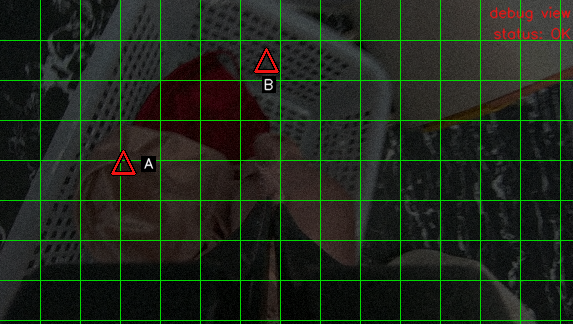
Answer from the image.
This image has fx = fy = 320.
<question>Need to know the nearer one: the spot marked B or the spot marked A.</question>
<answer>spot marked A</answer>
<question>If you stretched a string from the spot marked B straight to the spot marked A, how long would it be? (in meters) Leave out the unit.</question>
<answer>0.192</answer>
